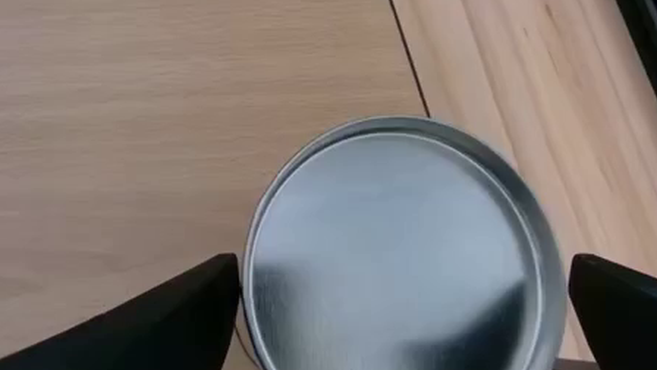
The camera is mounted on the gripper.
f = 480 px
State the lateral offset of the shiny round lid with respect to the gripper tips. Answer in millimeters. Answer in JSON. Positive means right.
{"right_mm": -3}
